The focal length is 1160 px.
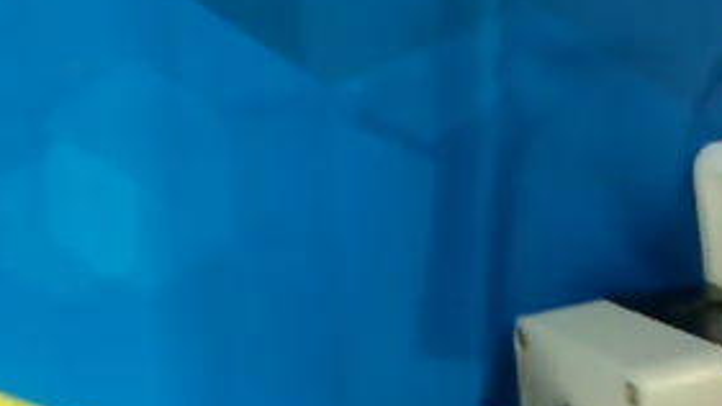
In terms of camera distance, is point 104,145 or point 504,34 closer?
point 104,145

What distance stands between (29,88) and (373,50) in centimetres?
10.4

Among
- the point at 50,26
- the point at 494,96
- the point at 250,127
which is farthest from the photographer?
the point at 494,96

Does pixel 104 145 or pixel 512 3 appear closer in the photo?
pixel 104 145

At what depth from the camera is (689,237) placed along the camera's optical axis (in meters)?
0.400

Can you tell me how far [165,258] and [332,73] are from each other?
0.075 meters

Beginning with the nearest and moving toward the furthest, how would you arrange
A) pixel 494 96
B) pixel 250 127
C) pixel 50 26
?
pixel 50 26, pixel 250 127, pixel 494 96

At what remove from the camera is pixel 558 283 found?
1.264 ft

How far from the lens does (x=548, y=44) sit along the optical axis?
1.224 ft

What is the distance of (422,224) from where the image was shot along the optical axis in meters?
0.366

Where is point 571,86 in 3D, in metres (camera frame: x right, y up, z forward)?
(0.066, 0.037, 0.378)

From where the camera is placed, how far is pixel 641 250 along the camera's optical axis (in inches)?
15.52

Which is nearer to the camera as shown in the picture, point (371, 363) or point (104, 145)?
point (104, 145)

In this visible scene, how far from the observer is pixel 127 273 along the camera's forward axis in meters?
0.336

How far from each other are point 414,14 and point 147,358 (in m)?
0.132

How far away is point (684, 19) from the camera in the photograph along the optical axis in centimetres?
38.8

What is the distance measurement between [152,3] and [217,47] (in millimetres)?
23

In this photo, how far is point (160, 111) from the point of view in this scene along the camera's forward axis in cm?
33.3

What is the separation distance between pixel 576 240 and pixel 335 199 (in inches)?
3.30

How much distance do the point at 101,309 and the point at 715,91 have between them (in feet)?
0.694

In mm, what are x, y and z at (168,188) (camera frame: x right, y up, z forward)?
(-56, 4, 337)

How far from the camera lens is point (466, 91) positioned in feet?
1.199

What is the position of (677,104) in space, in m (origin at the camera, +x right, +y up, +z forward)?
(0.102, 0.032, 0.391)
